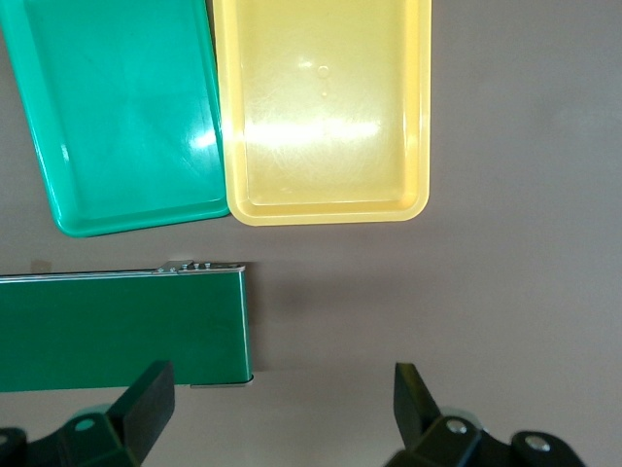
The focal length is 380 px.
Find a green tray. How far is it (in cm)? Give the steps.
Location: (115, 75)
Edge pixels: (28, 120), (217, 92)
Size in the image = sqrt((217 - 28)**2 + (120 - 92)**2) = 191 px
True size ~ 24.6 cm
Distance from the camera = focal length * true size / size in the image = 380 * 24.6 / 191 = 48.9 cm
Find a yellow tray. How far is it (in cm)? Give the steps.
Location: (325, 78)
Edge pixels: (222, 112), (429, 112)
Size in the image = 429 - 222 = 207 px
True size ~ 26.2 cm
Distance from the camera = focal length * true size / size in the image = 380 * 26.2 / 207 = 48.1 cm
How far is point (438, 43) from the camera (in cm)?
48.4
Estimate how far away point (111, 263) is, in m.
0.536
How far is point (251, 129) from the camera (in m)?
0.503
